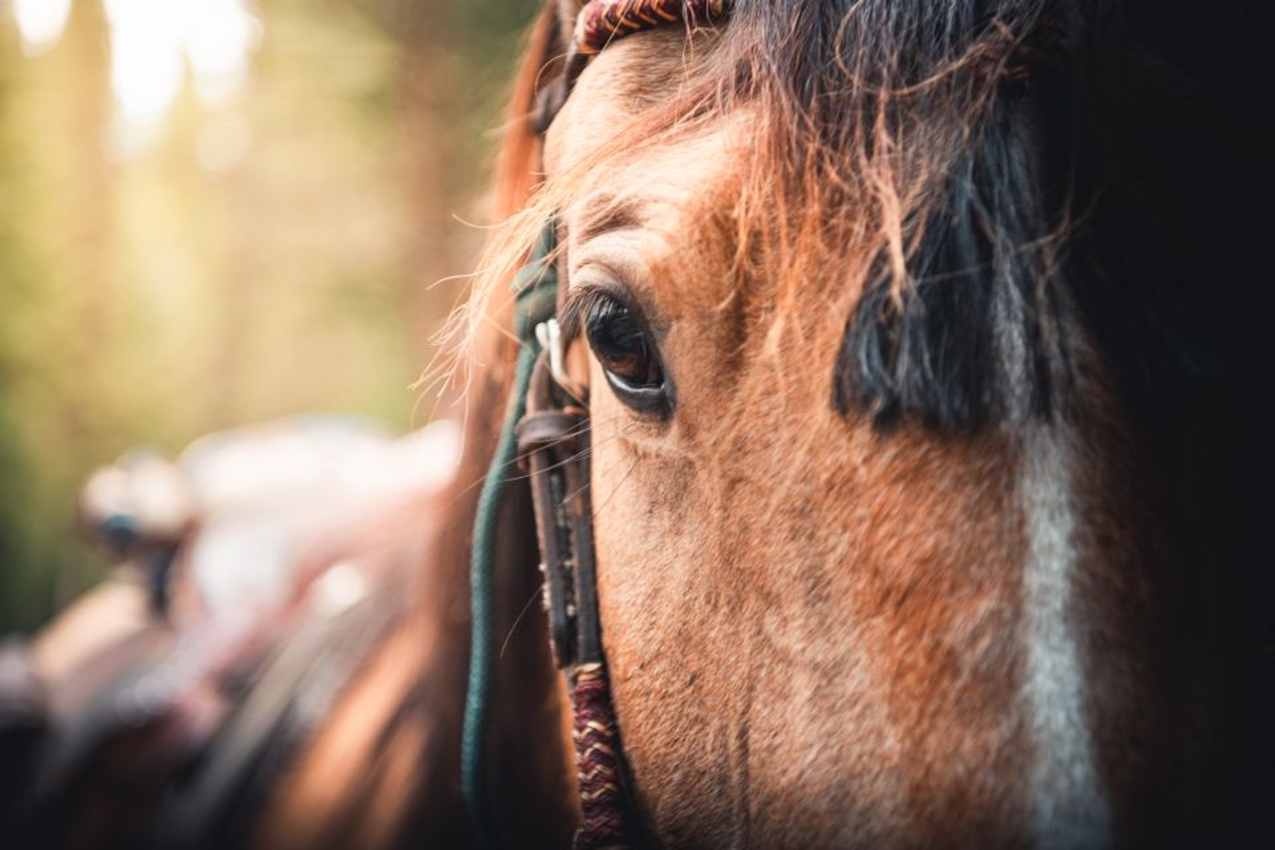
<question>Can you tell how far the metal buckle at 558,357 is from the camera?</question>
<answer>45.0 cm</answer>
